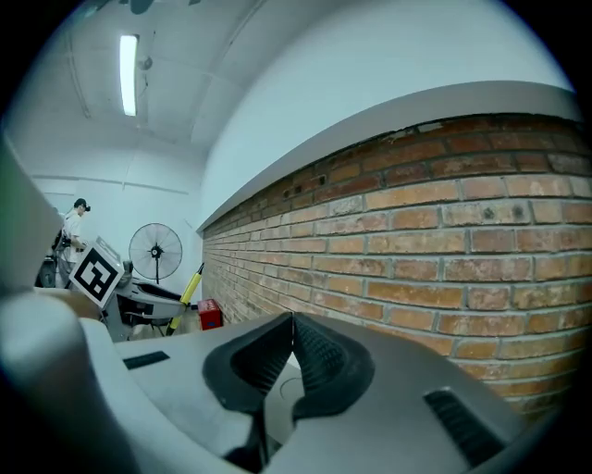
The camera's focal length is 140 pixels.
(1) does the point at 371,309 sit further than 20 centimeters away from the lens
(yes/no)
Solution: yes
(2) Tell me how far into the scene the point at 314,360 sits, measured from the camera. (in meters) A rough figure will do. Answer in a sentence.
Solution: From the viewpoint of this photo, the point at 314,360 is 0.08 meters away.
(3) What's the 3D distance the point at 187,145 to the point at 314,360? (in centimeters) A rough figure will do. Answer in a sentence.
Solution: The distance from the point at 187,145 to the point at 314,360 is 341 centimeters.
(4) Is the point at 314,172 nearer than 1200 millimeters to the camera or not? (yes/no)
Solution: yes
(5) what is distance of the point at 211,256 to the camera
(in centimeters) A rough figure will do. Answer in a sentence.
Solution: From where the picture was taken, the point at 211,256 is about 155 centimeters away.
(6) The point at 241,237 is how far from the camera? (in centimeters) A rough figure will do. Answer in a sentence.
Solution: The point at 241,237 has a depth from the camera of 90 centimeters.
